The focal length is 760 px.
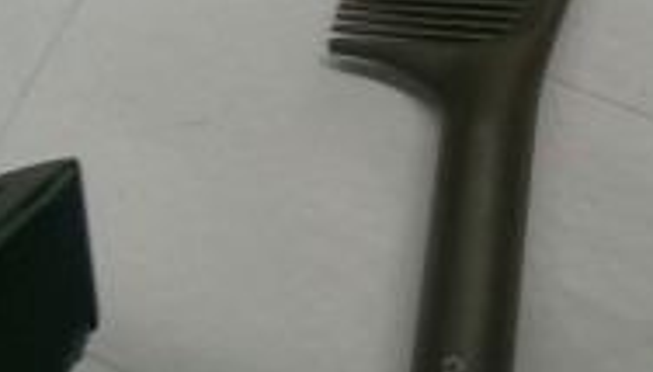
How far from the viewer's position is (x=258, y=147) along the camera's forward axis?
167mm

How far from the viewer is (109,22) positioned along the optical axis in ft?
0.587

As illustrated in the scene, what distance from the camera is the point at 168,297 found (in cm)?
16.4

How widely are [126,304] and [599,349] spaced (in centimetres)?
9.8

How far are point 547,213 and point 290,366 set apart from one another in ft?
0.201

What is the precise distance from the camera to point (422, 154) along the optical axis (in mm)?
160

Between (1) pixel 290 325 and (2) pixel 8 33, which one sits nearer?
(1) pixel 290 325

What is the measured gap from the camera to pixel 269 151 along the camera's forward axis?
0.546 ft

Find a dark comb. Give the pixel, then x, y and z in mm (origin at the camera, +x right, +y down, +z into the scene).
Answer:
[481, 85], at (31, -20, 149)

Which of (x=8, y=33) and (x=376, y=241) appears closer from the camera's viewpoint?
(x=376, y=241)

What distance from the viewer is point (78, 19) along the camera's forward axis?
18.0 cm

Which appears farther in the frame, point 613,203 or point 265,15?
point 265,15

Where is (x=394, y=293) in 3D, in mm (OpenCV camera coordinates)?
(14, 22, 156)

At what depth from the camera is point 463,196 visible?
14.3cm

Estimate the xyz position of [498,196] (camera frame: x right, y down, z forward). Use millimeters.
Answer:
(33, 2, 142)

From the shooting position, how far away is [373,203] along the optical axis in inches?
6.31

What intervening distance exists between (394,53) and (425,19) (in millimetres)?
10

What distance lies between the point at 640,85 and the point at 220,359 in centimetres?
10.5
